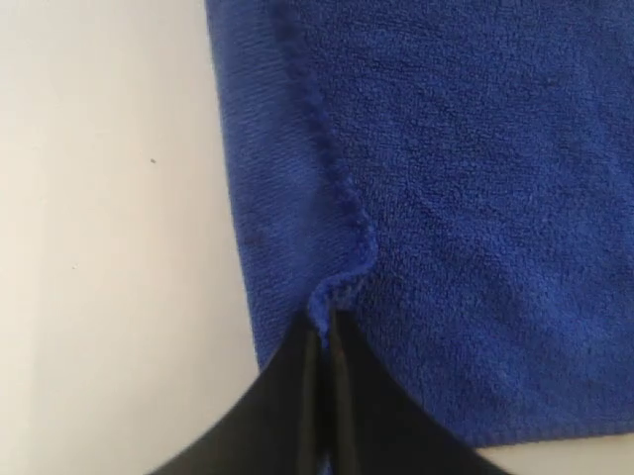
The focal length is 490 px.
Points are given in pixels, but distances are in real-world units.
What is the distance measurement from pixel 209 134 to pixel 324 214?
39 millimetres

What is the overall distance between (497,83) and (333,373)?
0.115 meters

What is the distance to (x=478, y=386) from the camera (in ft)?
0.482

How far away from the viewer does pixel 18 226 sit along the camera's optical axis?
0.123 metres

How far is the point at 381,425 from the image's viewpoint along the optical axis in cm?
7.0

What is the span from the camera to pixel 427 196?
14.9 centimetres

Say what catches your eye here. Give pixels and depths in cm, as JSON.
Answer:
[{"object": "hem", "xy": [342, 198], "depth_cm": 14.2}]

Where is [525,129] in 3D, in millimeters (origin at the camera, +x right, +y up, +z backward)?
(68, 28, -159)

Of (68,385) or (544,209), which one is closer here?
(68,385)

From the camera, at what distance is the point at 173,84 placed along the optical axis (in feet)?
0.437

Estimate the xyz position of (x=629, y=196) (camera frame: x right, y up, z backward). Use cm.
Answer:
(10.6, 0.6, -16.6)

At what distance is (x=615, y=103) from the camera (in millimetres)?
168

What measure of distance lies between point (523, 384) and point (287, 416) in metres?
0.106

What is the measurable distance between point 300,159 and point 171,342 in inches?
2.41

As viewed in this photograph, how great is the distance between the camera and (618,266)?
16.3 centimetres

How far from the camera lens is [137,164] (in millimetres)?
130

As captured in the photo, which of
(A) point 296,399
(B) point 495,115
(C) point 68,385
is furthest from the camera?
(B) point 495,115

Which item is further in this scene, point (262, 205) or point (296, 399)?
point (262, 205)
